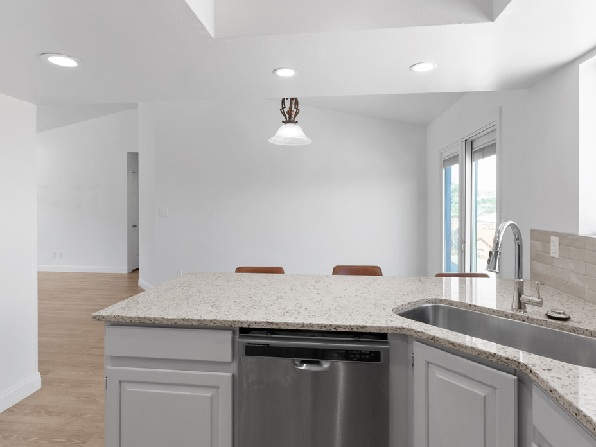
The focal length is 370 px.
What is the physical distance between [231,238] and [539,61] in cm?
413

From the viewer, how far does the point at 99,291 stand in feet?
19.0

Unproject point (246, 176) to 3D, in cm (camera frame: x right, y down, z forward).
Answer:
(-72, -67, 519)

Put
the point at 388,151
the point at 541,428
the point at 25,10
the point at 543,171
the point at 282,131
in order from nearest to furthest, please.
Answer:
the point at 541,428 → the point at 25,10 → the point at 543,171 → the point at 282,131 → the point at 388,151

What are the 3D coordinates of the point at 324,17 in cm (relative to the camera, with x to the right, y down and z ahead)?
(11, -89, 157)

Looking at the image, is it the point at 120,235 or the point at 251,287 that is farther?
the point at 120,235

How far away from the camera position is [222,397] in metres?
1.45

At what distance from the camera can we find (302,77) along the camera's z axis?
2.12m

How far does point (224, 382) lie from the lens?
1.45 m

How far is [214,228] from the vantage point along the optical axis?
17.1 ft

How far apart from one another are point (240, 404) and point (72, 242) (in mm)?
7450

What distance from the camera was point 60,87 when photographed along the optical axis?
2.29 meters

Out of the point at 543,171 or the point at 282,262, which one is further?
the point at 282,262

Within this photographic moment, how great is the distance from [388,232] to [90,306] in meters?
4.16

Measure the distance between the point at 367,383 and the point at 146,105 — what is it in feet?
17.8

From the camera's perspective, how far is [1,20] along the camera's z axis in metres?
1.45

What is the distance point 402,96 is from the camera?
383cm

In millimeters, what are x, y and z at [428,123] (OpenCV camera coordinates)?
(1721, -1320, 4821)

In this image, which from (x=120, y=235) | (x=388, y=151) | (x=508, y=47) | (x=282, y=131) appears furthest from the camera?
(x=120, y=235)

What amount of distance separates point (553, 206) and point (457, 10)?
3.93ft

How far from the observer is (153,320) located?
145cm

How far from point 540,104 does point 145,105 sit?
5182 millimetres
